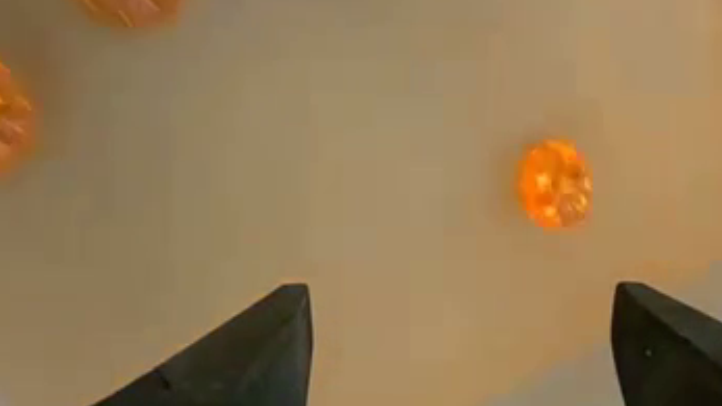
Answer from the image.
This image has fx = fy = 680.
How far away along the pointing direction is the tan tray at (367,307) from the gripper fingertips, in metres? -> 0.069 metres
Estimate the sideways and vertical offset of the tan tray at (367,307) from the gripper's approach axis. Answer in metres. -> left: 0.022 metres, down: 0.038 metres
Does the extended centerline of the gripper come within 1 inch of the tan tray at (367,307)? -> no
